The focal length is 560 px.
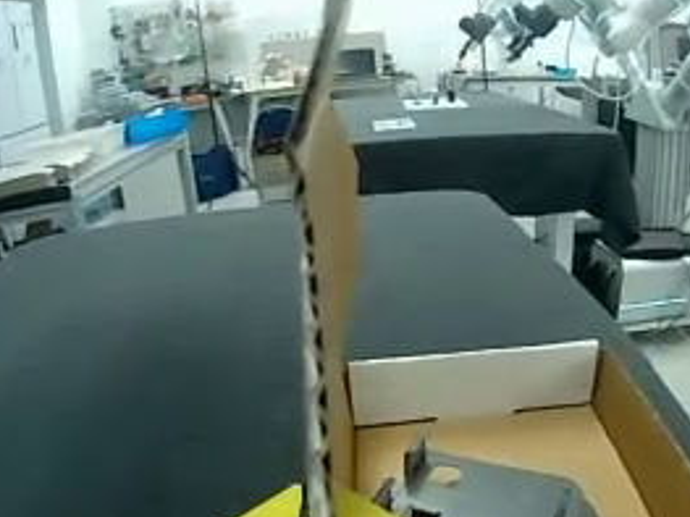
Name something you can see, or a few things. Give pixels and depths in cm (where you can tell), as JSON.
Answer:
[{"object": "brown card", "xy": [331, 200]}, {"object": "back wall", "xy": [489, 381], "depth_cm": 29.0}]

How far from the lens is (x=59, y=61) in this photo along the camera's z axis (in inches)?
150.46

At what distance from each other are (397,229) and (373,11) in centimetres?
413.4

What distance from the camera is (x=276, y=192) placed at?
3780 mm

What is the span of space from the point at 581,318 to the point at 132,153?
1.60m

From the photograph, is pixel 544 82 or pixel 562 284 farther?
pixel 544 82

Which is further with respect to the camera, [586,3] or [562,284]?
[586,3]

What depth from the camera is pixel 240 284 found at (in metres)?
0.51

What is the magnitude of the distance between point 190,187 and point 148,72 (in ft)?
8.81

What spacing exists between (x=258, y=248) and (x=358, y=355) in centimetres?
26.7

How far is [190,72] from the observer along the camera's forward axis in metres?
4.45

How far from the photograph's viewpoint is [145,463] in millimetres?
282

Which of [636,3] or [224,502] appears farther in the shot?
[636,3]

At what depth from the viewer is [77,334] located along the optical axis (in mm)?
445

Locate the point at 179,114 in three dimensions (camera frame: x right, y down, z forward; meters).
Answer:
(-0.635, -0.569, 2.038)

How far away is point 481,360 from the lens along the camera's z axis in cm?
28.7

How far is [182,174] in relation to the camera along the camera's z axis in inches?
91.89

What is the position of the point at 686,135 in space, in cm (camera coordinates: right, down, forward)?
(119.2, -44.8, 164.0)
